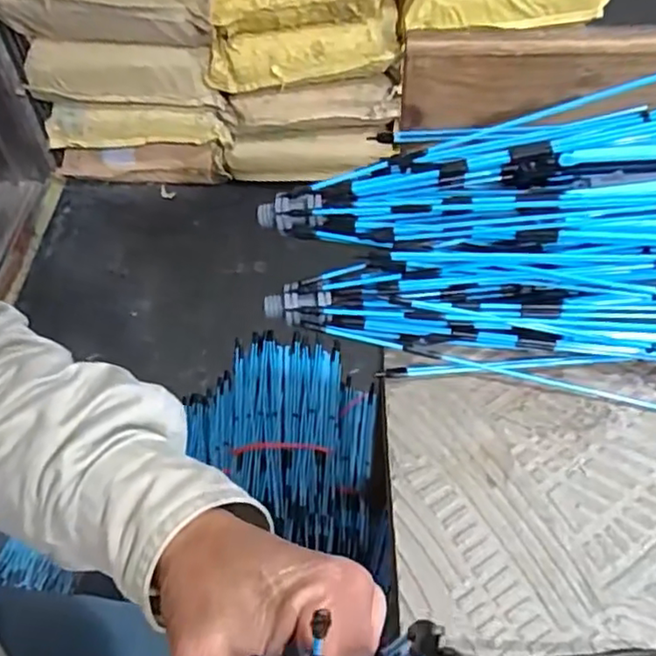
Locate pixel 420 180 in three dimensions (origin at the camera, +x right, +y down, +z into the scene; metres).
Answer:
(0.049, -0.079, 0.336)

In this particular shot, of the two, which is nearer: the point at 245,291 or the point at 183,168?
the point at 245,291

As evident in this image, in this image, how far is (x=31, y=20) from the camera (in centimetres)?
122.9

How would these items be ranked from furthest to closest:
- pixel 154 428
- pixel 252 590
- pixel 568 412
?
pixel 568 412 → pixel 154 428 → pixel 252 590

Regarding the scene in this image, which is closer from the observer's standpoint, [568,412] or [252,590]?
[252,590]

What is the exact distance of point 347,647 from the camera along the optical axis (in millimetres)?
193

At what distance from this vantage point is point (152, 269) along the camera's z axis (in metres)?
1.395

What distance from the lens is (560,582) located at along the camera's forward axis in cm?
28.7

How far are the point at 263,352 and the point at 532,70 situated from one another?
0.519 meters

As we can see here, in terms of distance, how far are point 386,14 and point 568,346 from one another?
1.141 metres

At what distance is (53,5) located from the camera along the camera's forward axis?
119.6 cm

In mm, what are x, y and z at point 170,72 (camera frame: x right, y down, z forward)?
(-338, -549, 1330)

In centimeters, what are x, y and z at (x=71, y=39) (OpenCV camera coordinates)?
(-53.2, -59.6, 127.5)

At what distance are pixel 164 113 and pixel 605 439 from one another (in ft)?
4.250

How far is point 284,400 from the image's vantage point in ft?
2.675

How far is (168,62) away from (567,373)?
1.224m

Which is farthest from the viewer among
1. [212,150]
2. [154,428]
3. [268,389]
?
[212,150]

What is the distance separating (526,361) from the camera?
0.353 m

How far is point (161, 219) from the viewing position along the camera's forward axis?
4.817ft

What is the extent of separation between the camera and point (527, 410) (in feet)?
1.112

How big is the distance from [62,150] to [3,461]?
4.449 feet

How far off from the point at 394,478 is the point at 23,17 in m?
1.308

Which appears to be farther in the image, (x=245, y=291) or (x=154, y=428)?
(x=245, y=291)
